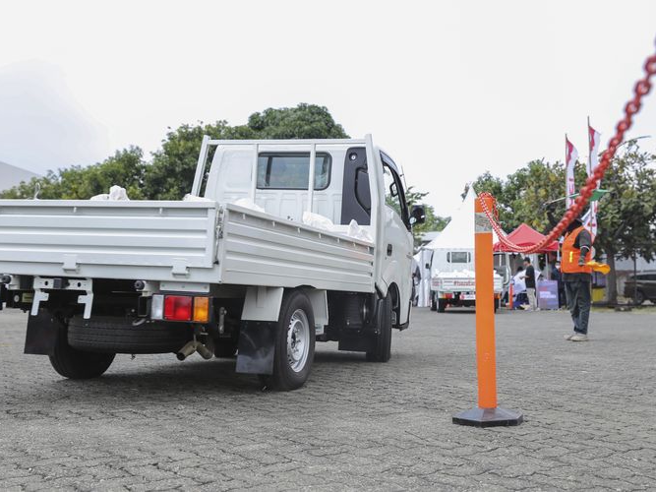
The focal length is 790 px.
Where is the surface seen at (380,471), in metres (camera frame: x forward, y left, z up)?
(3.84, -0.25, -1.10)

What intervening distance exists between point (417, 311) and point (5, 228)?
21.8m

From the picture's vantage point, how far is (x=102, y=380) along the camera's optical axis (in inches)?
280

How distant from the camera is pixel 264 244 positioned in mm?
5885

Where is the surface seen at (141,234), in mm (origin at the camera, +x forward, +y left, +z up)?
(5425, 1290, 78)

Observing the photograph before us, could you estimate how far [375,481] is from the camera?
3.65 meters

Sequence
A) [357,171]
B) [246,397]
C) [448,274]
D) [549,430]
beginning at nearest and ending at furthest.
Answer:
[549,430], [246,397], [357,171], [448,274]

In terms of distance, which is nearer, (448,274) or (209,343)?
(209,343)

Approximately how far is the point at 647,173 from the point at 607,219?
9.42ft

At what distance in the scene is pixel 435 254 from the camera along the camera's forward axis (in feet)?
90.4

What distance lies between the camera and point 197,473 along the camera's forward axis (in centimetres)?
377

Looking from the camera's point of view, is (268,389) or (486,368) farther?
(268,389)

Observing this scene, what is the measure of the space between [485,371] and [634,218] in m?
25.5

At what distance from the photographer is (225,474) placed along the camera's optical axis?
3.75 meters

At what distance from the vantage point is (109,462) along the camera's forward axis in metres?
3.96

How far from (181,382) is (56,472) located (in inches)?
133

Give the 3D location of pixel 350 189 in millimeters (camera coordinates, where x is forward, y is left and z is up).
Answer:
(8832, -253, 634)

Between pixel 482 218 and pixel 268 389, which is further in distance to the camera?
pixel 268 389

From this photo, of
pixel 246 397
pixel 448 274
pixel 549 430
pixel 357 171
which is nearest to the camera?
pixel 549 430

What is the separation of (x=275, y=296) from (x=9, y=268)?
1.99 meters

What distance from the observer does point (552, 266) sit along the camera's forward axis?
31.6 m

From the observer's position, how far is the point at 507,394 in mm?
6567

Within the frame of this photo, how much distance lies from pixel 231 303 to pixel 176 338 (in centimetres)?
51
